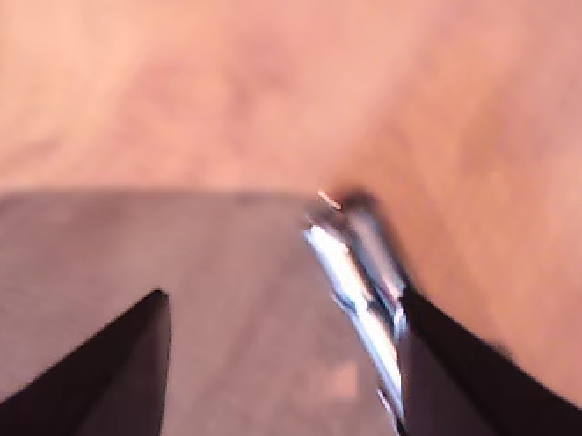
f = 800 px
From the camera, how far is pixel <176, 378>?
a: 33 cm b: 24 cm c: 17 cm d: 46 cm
c

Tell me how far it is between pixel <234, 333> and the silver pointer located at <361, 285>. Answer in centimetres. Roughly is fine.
3 cm.

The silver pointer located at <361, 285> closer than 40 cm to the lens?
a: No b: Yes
b

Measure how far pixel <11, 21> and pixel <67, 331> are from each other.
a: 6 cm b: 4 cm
a

